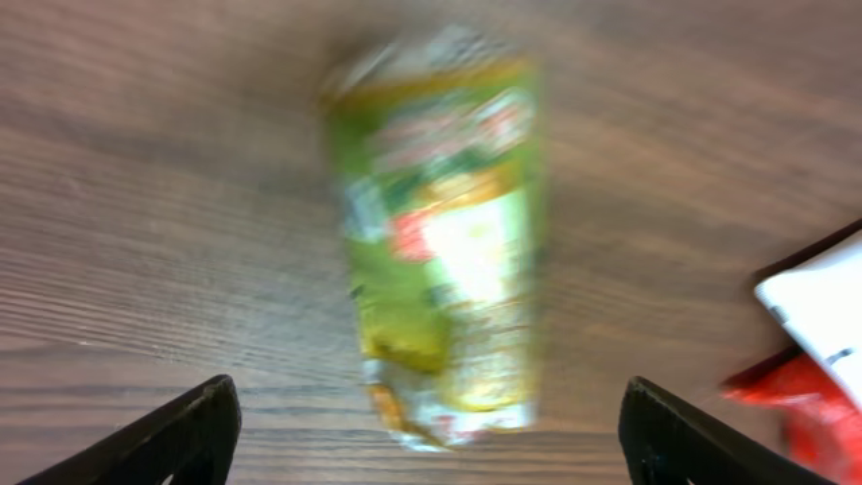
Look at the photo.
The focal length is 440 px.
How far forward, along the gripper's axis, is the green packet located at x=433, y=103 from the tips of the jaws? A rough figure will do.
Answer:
That'd be 9 cm.
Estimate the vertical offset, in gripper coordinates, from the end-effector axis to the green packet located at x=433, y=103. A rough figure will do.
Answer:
The gripper should go 5 cm up.
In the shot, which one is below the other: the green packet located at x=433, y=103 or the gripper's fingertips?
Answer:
In the shot, the gripper's fingertips are below the green packet located at x=433, y=103.
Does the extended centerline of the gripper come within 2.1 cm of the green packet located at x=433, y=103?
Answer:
No
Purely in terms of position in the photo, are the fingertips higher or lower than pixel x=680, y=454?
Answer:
The fingertips are higher in the photo.
